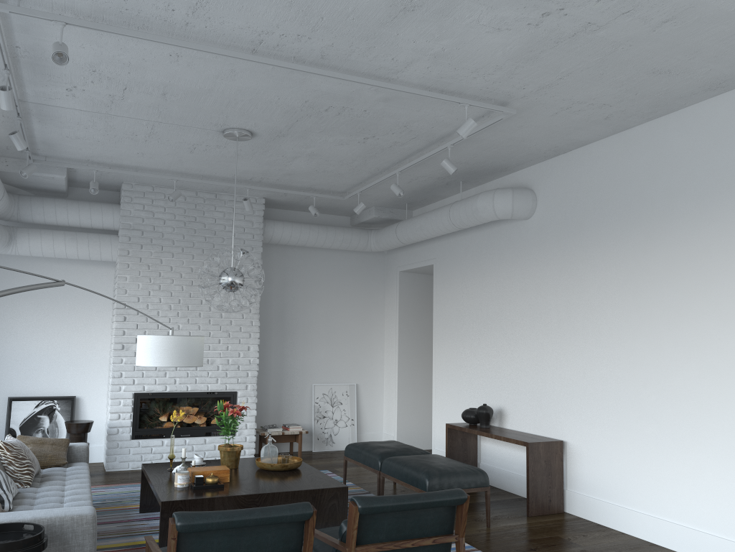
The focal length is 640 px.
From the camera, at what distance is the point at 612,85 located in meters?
4.36

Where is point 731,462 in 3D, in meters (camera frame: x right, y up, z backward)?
(2.42, -1.24, -4.23)

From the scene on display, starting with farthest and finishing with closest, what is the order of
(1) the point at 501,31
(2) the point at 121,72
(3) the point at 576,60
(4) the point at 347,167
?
(4) the point at 347,167 → (2) the point at 121,72 → (3) the point at 576,60 → (1) the point at 501,31

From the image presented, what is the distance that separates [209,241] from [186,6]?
4407 millimetres

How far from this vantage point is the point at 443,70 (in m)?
4.17

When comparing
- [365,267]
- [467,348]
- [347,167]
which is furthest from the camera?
[365,267]

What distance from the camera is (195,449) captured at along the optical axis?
7.32 meters

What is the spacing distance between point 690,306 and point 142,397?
18.4ft

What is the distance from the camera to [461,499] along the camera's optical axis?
3.26 m

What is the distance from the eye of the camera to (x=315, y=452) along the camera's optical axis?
27.5 feet

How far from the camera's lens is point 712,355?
441cm

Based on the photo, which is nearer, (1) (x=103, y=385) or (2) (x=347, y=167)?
(2) (x=347, y=167)

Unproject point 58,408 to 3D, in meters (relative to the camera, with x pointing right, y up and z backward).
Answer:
(-3.52, -1.51, -7.25)

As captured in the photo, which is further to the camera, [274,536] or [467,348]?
[467,348]

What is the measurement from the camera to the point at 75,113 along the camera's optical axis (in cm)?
511

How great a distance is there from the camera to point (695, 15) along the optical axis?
3424mm

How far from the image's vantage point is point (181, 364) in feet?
13.4

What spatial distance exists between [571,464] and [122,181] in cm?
560

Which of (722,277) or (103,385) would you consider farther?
(103,385)

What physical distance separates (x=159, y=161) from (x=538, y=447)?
4.54 m

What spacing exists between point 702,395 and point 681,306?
647 millimetres

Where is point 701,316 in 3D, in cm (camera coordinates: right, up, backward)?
(236, -29, -450)

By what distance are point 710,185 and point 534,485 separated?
2.80 metres
